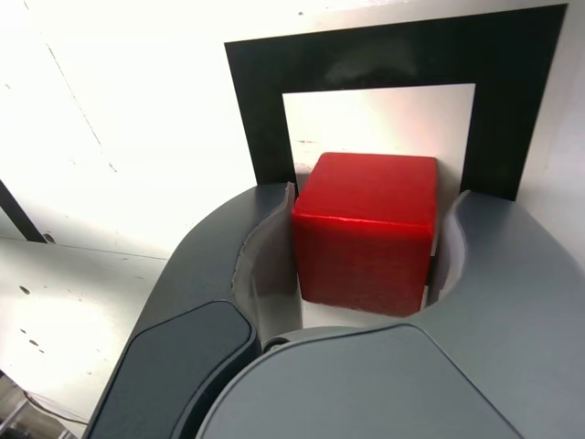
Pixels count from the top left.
Q: Where in the image do you see a red cube, and how far from the camera (in cm)? It may not be in the frame, in which case answer "null".
A: column 366, row 230, 9.9 centimeters
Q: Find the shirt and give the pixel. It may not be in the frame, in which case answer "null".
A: null
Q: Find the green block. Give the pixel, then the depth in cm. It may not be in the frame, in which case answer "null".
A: null
